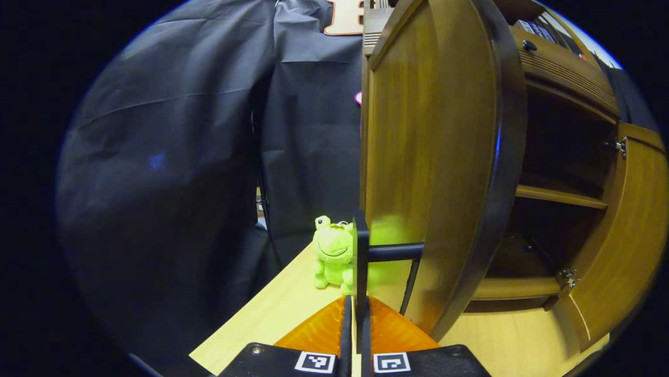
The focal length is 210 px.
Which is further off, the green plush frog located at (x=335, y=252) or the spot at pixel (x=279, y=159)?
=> The spot at pixel (x=279, y=159)
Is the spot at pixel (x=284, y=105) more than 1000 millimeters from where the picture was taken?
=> No
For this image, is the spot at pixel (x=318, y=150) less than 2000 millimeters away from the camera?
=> Yes
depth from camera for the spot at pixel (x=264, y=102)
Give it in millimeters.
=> 613 millimeters
